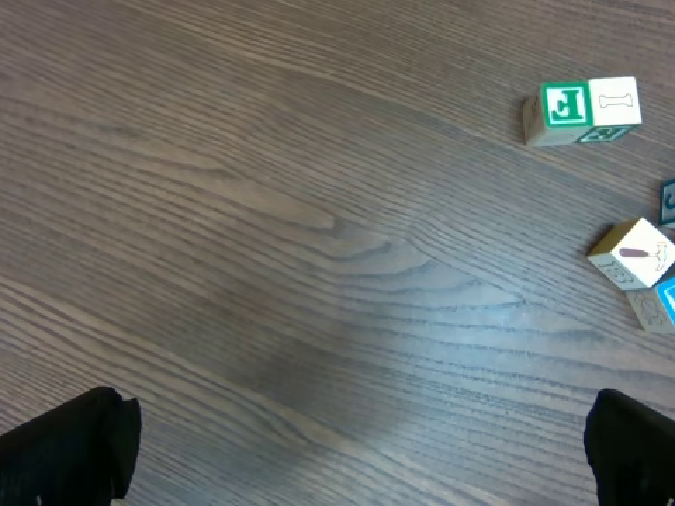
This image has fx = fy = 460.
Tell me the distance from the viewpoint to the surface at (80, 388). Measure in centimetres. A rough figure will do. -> 29cm
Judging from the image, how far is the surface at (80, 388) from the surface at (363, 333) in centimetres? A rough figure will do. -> 18cm
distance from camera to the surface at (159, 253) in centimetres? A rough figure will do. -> 30cm
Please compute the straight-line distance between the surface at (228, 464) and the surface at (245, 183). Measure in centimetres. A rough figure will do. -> 18cm
